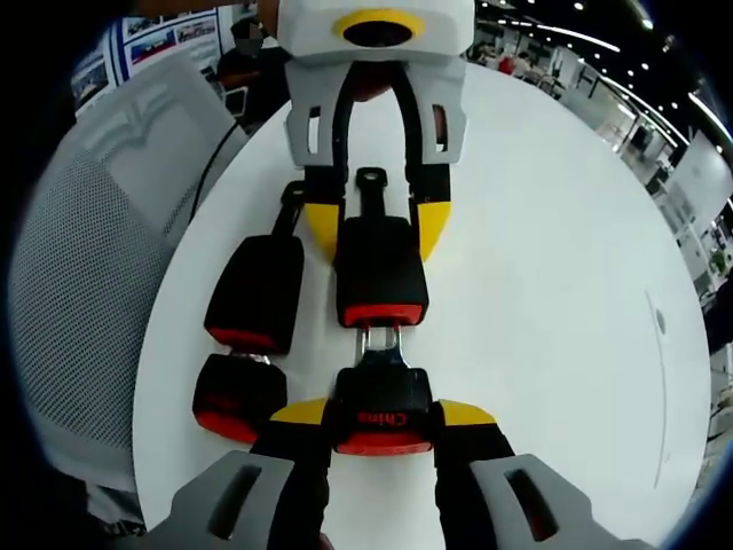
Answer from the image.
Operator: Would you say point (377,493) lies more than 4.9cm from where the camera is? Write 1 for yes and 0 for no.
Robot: 1
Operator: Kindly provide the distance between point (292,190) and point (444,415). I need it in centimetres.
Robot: around 20.8cm
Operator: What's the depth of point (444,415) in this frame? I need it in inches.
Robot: around 3.4in
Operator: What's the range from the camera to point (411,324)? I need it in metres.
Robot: around 0.148m
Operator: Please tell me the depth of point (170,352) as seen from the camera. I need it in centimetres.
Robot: around 13.2cm
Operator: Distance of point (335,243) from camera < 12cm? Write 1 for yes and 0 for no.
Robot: 0
